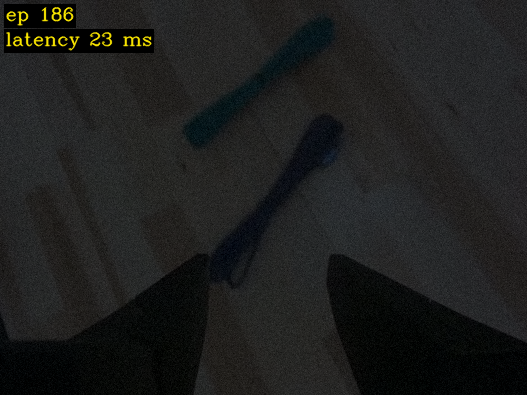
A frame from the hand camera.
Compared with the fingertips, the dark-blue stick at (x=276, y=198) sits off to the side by 2.2 cm right.
